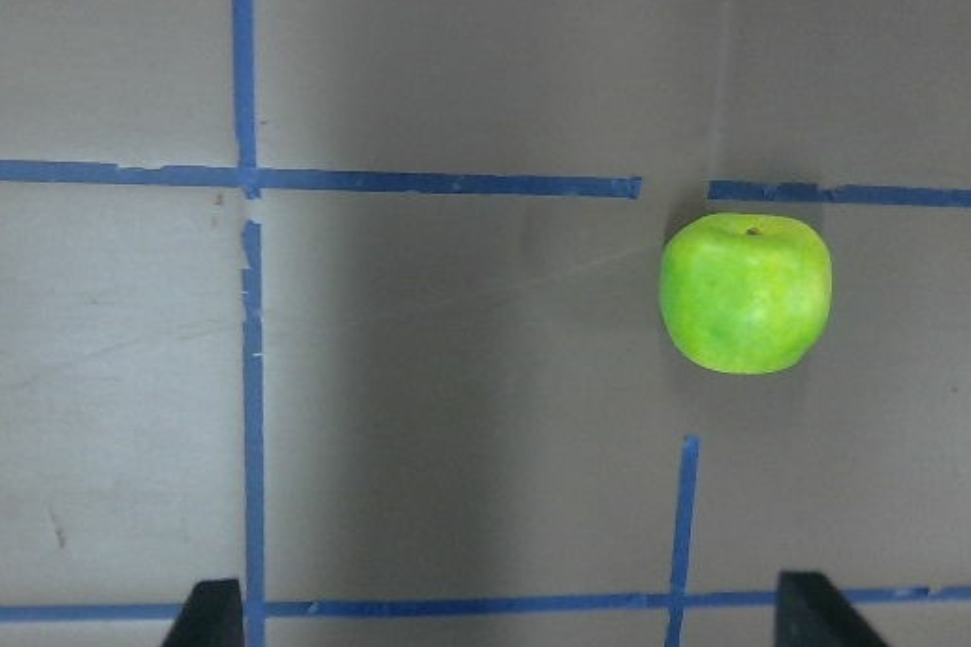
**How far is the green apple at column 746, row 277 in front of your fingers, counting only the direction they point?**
Around 0.237m to go.

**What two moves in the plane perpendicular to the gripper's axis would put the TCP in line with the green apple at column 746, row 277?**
It's 0.125m to the right and 0.032m up.

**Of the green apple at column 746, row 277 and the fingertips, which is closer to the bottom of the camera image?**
The fingertips are closer to the bottom edge than the green apple at column 746, row 277.

